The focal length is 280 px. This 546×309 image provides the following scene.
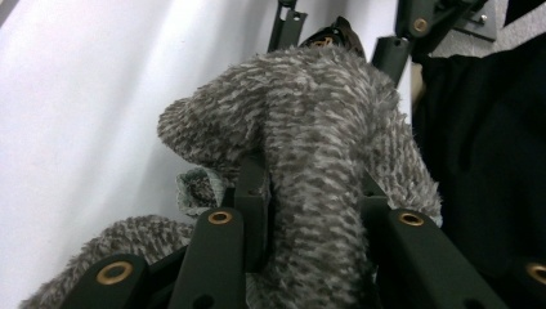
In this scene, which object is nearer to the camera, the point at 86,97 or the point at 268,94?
the point at 268,94

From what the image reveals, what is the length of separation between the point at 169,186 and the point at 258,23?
133 mm

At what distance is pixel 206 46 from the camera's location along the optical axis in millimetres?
194

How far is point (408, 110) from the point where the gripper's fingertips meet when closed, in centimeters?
14.3

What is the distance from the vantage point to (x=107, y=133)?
167mm

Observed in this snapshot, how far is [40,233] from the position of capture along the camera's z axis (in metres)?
0.148

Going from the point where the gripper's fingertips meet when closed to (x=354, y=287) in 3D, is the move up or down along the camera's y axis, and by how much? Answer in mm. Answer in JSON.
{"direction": "down", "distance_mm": 23}

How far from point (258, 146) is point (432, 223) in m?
0.053

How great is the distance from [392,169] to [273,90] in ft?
0.143

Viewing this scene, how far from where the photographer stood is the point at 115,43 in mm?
183

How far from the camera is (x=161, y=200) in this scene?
16.3cm

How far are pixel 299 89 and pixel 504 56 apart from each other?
391 mm

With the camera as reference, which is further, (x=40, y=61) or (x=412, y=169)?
(x=40, y=61)

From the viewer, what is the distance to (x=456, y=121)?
0.283 metres

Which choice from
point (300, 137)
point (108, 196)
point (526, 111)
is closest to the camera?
point (300, 137)

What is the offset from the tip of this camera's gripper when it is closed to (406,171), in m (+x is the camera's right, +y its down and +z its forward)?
(0.031, -0.002, -0.028)

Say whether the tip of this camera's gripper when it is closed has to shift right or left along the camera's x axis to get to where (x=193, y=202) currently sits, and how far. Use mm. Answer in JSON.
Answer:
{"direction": "left", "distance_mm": 39}

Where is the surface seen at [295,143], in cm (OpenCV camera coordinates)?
(0.6, -0.3, 7.5)

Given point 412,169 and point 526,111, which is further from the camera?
point 526,111

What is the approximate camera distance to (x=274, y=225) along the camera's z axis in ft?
0.244

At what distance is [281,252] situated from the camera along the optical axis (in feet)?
0.230

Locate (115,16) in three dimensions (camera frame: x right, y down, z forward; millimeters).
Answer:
(-107, -94, 188)

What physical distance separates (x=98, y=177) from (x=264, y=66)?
0.429ft

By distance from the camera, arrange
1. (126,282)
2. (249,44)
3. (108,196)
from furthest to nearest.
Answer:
(249,44), (108,196), (126,282)

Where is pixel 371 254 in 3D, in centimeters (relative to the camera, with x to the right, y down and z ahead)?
(2.5, 2.5, 7.1)

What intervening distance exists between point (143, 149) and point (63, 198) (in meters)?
0.049

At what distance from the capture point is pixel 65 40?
17.8cm
